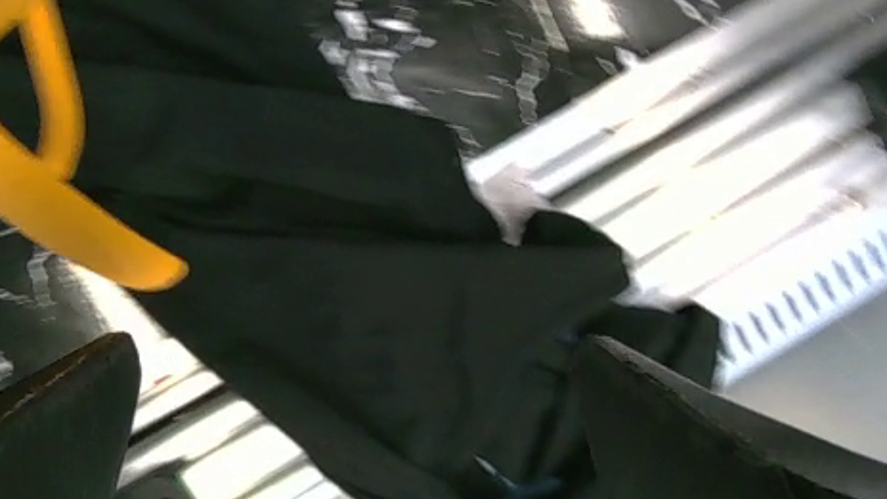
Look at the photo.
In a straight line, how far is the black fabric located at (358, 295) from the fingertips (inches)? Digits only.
6.6
